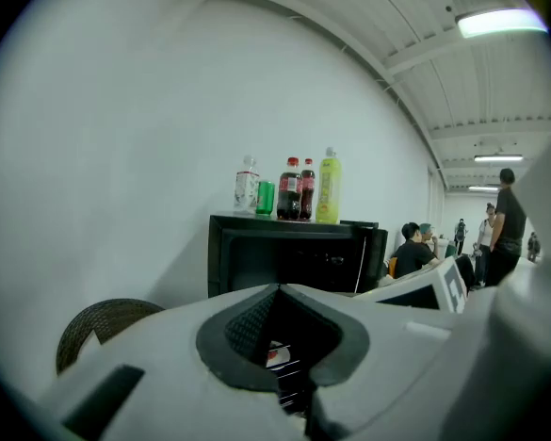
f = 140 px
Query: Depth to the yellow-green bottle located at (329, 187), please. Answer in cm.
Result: About 36.6 cm
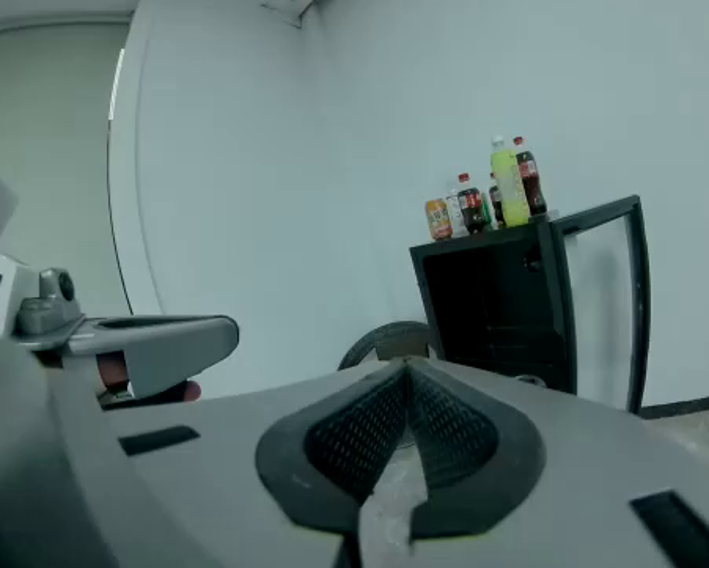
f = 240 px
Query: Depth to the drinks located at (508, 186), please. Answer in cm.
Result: About 44.2 cm
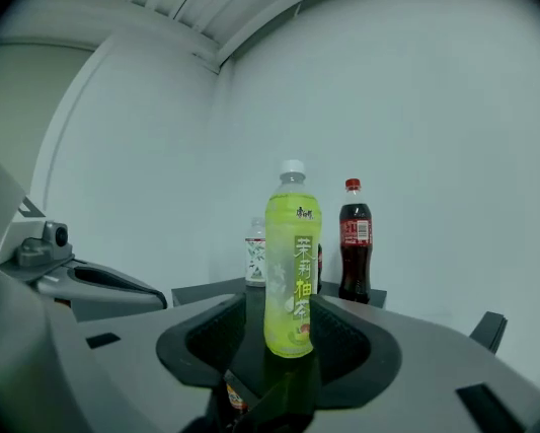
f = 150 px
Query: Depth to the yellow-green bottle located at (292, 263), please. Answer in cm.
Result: About 14.3 cm
